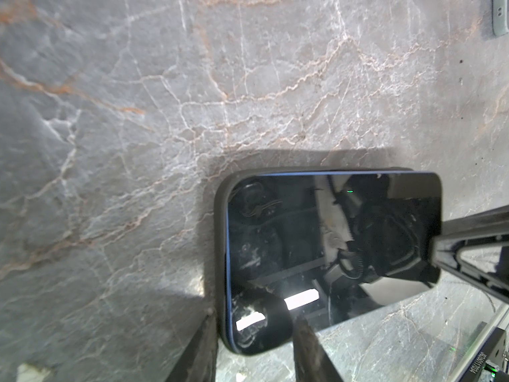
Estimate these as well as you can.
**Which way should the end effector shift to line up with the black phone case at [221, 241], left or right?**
left

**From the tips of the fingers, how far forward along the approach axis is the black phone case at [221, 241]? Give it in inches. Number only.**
0.4

